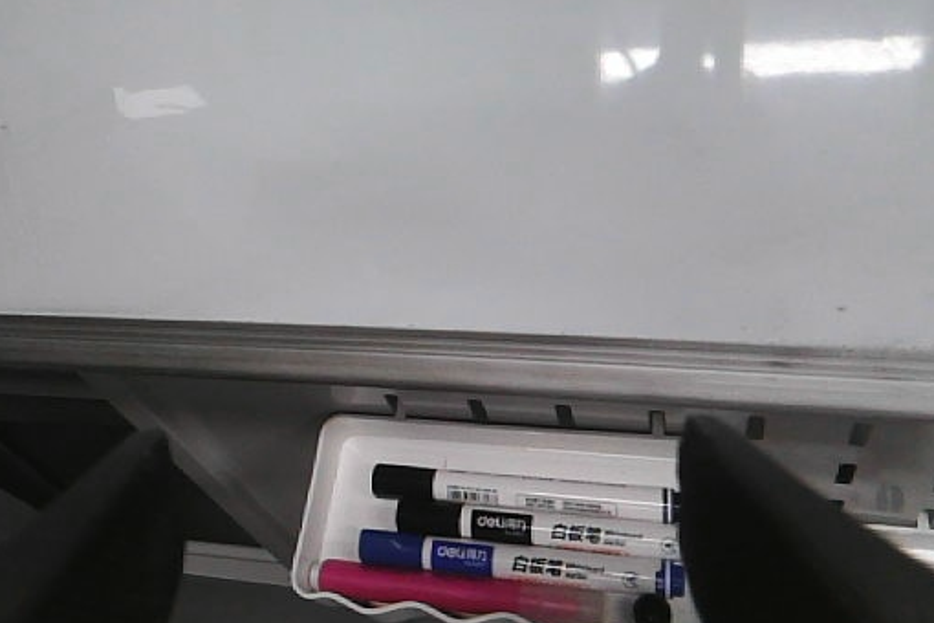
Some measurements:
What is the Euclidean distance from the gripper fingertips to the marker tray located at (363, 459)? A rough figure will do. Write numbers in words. thirty-four centimetres
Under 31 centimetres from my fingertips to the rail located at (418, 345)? yes
